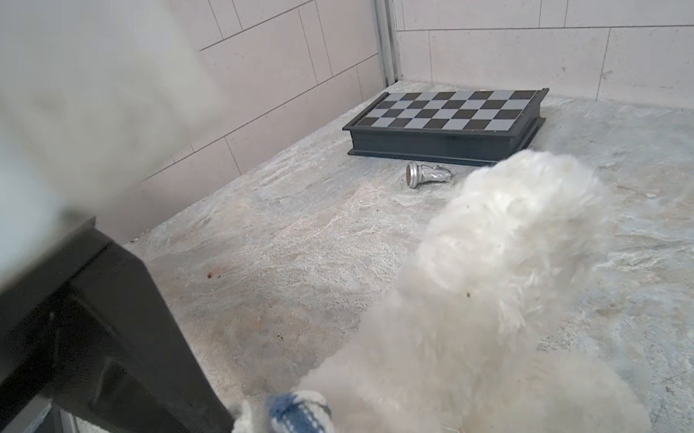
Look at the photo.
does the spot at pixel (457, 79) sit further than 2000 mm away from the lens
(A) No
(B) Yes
(A) No
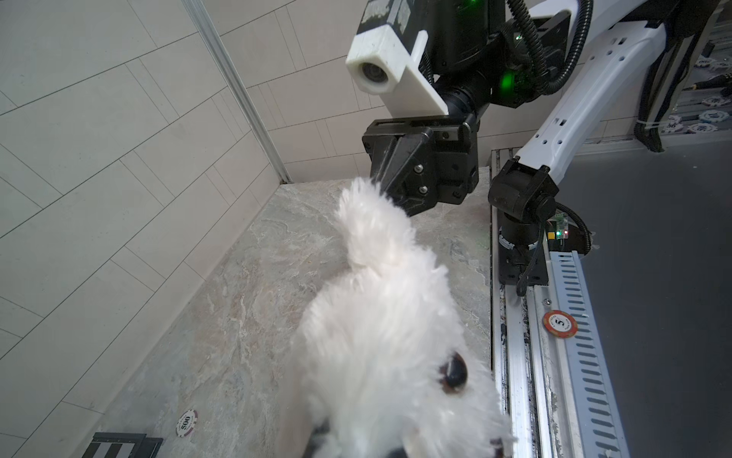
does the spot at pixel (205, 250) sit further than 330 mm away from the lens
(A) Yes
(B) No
(A) Yes
